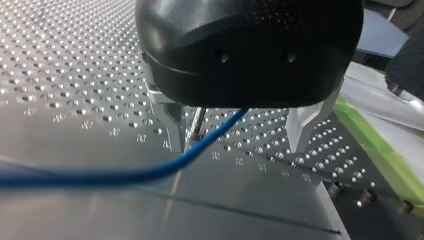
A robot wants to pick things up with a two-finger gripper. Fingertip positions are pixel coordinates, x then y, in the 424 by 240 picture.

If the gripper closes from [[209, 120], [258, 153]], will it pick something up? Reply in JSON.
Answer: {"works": false, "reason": "off_balance"}

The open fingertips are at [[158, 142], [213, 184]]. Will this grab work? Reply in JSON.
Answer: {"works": true}

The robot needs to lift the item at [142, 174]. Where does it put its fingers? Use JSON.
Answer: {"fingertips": [[169, 149], [201, 175]]}

